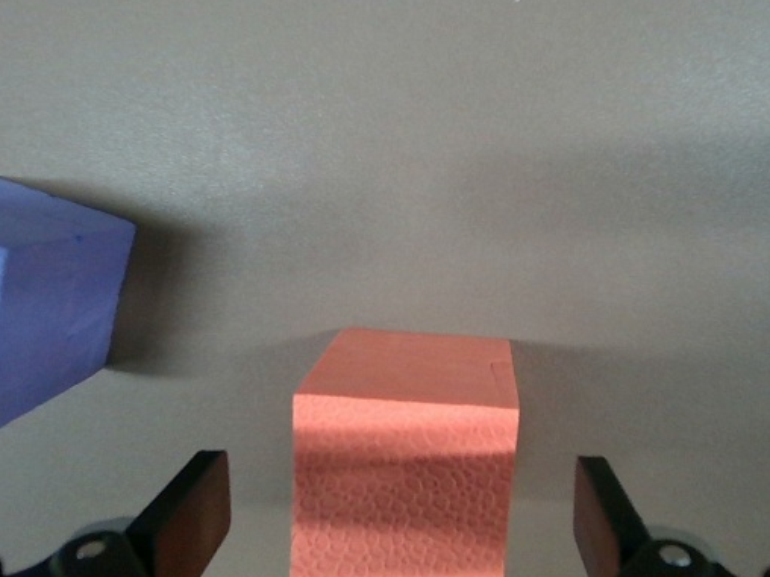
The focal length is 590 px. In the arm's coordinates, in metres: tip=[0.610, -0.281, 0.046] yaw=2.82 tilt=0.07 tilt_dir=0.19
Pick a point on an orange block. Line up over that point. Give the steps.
Orange block: at (406, 417)
Going straight down, the gripper lands at: (402, 485)
Gap right in the image ≈ 0.003 m
Gap up in the image ≈ 0.024 m
Image right, in the arm's axes = (cos(yaw), sin(yaw)) = (cos(2.82), sin(2.82)) = (-0.949, 0.316)
Image up, in the arm's axes = (-sin(yaw), cos(yaw)) = (-0.316, -0.949)
Move = gap right × image right + gap up × image up = 0.003 × (-0.949, 0.316) + 0.024 × (-0.316, -0.949) = (-0.010, -0.022) m
New position = tip + move = (0.610, -0.281) + (-0.010, -0.022) = (0.600, -0.303) m
Length of the move = √((-0.010)² + (-0.022)²) = 0.024 m
Lined up before the move (within 0.02 m)? 0.024 ≥ 0.02, so no
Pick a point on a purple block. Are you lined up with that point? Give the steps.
Purple block: at (38, 261)
Going straight down, the gripper lands at: (402, 485)
Gap right in the image ≈ -0.103 m
Gap up in the image ≈ 0.064 m
Image right, in the arm's axes = (cos(yaw), sin(yaw)) = (cos(2.82), sin(2.82)) = (-0.949, 0.316)
Image up, in the arm's axes = (-sin(yaw), cos(yaw)) = (-0.316, -0.949)
Move = gap right × image right + gap up × image up = -0.103 × (-0.949, 0.316) + 0.064 × (-0.316, -0.949) = (0.078, -0.093) m
New position = tip + move = (0.610, -0.281) + (0.078, -0.093) = (0.688, -0.374) m
Length of the move = √(0.078² + (-0.093)²) = 0.121 m
Lined up (within 0.02 m)? 0.121 ≥ 0.02, so no
